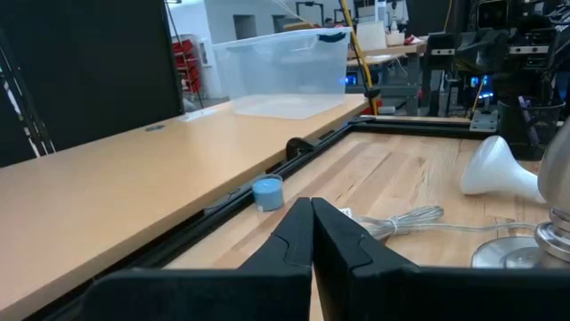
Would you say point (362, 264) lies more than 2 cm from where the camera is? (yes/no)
yes
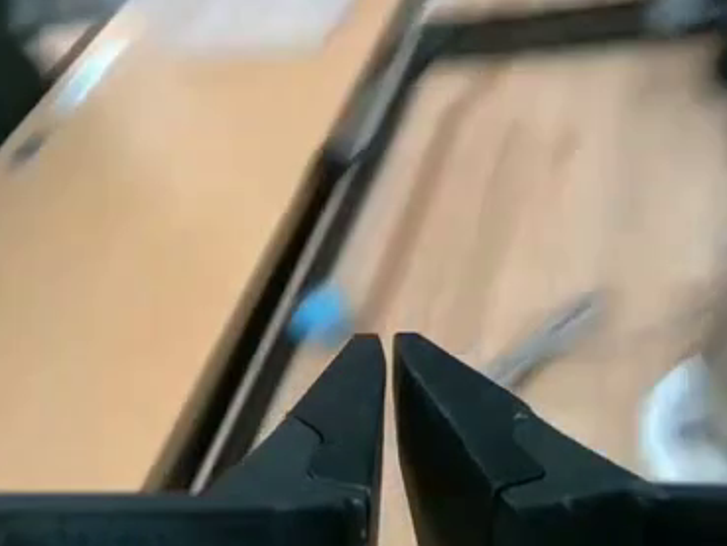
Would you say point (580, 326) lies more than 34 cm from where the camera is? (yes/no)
yes
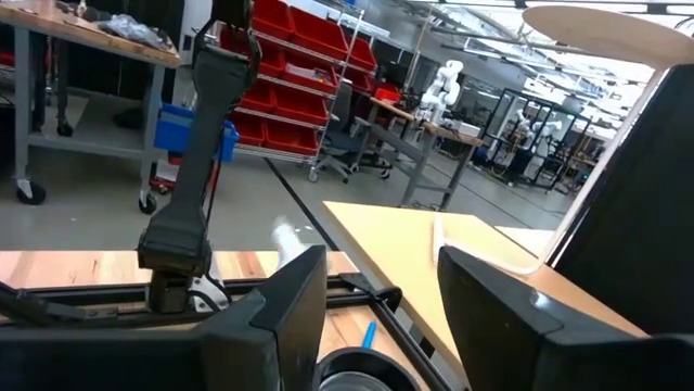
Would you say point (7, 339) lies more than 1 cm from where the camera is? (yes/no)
yes
